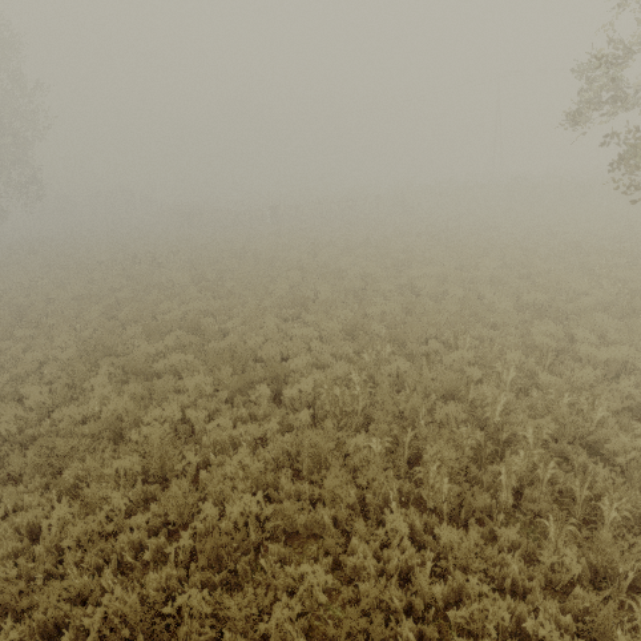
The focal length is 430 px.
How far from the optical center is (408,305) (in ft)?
41.0

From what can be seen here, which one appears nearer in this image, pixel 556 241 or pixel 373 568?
pixel 373 568

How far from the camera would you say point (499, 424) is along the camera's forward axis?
6690mm

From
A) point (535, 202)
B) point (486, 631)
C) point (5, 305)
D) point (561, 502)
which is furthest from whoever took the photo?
point (535, 202)

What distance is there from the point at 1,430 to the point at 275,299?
7.96 m

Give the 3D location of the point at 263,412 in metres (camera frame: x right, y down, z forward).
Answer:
(-1.09, 1.77, 8.12)

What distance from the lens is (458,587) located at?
15.2 feet

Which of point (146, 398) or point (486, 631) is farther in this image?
point (146, 398)

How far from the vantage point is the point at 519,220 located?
84.3 ft

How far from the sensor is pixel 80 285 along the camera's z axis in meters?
19.3

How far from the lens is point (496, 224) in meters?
23.7

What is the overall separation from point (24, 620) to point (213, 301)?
34.2 feet

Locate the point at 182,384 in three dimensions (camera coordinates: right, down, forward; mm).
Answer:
(-3068, 1435, 9386)

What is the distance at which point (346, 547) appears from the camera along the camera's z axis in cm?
544

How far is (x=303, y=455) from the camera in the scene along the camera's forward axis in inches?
254

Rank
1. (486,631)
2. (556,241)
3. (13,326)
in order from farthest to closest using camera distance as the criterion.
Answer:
(556,241) → (13,326) → (486,631)

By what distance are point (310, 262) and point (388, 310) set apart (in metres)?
7.52

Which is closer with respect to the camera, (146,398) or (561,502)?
(561,502)

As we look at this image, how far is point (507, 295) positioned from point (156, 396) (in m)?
10.6

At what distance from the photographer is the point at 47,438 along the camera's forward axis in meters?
7.36

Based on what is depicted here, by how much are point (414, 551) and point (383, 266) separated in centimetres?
1398

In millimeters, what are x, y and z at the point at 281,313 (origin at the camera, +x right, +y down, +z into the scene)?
(-1251, -231, 13469)

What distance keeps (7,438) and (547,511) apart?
367 inches
